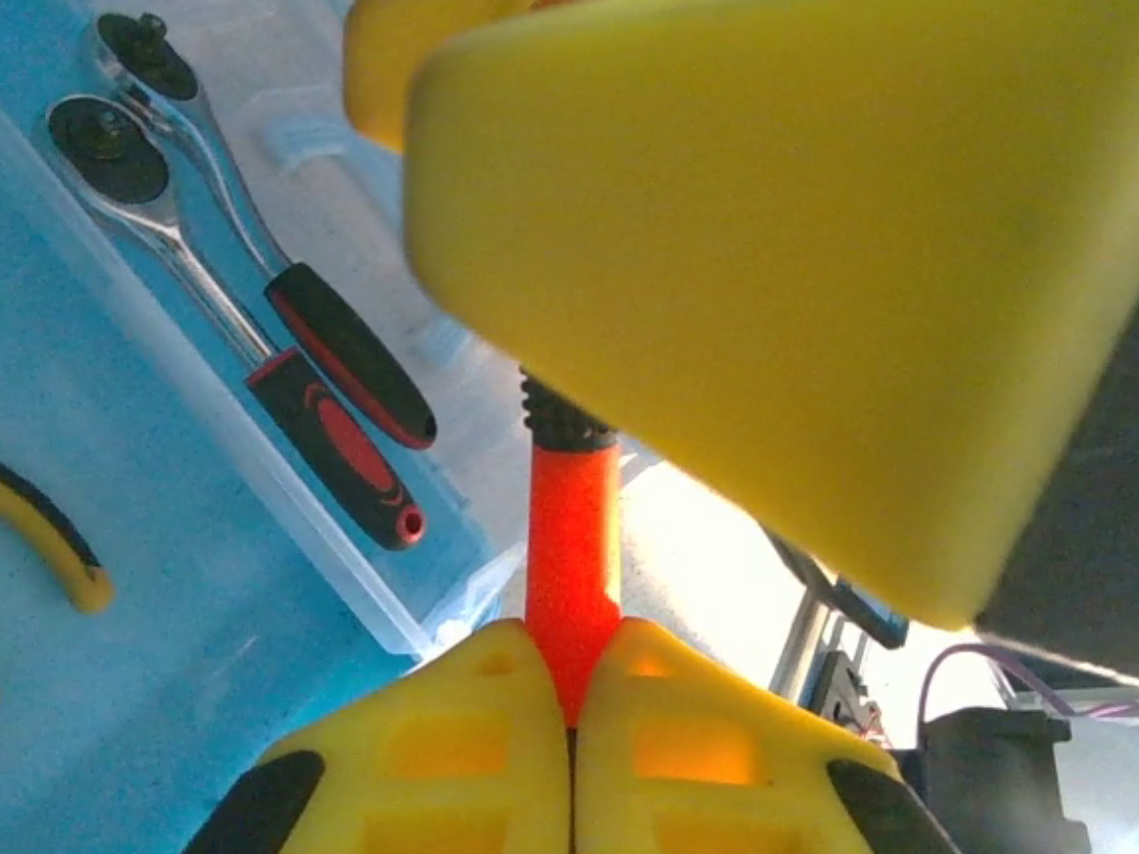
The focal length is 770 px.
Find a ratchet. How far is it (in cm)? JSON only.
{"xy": [109, 163], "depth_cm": 19.6}
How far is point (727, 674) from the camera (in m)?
0.077
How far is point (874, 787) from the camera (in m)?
0.058
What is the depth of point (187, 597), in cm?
25.6
